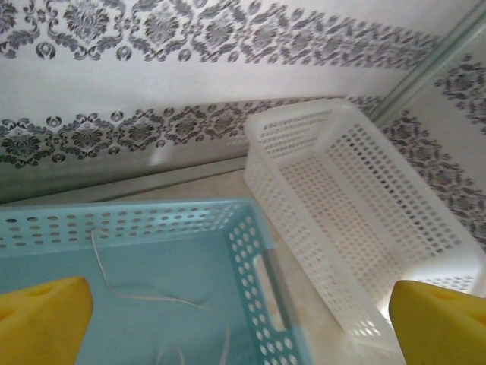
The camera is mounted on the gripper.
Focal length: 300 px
| the blue basket at pixel 194,250 left-right offset from the fingertips | left: 5.6 cm |
| fingers to the blue basket at pixel 194,250 forward along the gripper's pointing direction | 22.8 cm |
